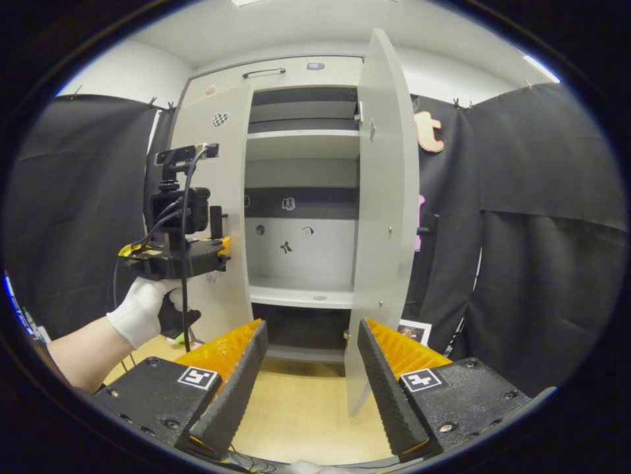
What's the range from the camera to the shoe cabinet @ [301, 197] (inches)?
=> I'd say 30.3 in.
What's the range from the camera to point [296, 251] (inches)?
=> I'd say 31.9 in.
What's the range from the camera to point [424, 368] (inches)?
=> I'd say 2.8 in.
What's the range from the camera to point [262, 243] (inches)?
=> I'd say 32.3 in.
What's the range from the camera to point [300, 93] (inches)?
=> I'd say 17.1 in.
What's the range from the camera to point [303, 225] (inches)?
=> I'd say 31.0 in.
